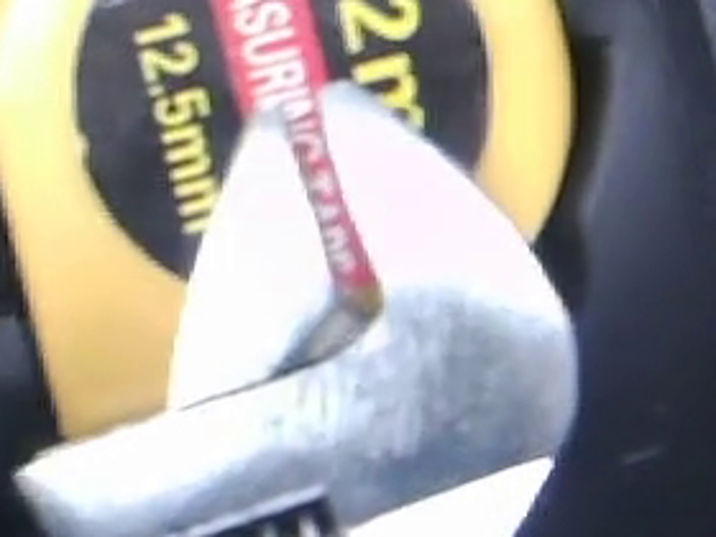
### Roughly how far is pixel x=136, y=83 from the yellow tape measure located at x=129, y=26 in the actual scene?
6 mm

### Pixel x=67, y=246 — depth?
128 mm

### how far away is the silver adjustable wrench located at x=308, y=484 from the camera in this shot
124 mm

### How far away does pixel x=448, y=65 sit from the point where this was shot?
126 mm

